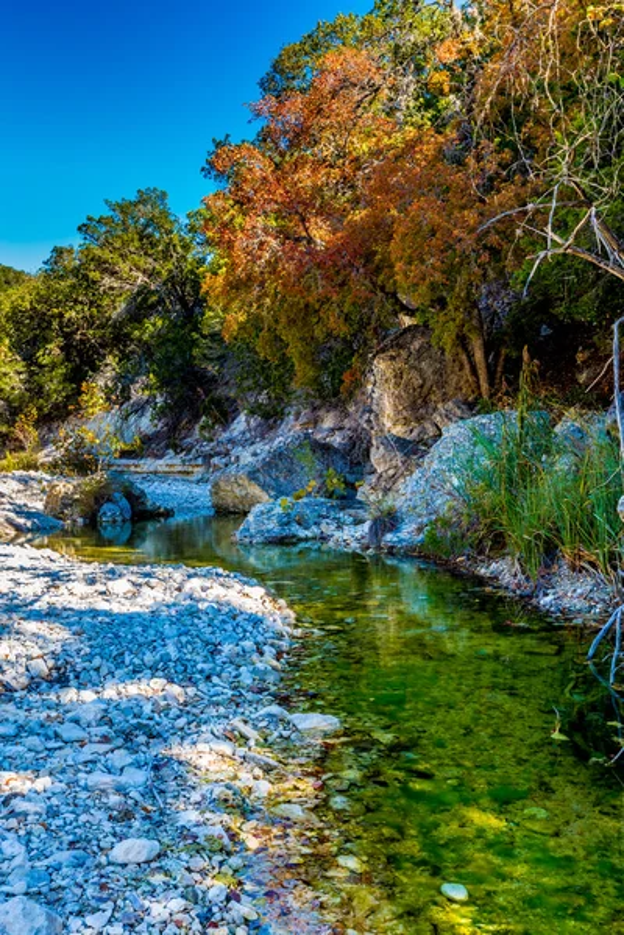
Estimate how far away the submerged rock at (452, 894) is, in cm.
247.7
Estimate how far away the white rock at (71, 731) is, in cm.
350.4
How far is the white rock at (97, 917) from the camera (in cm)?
218.0
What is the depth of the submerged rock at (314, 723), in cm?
391.8
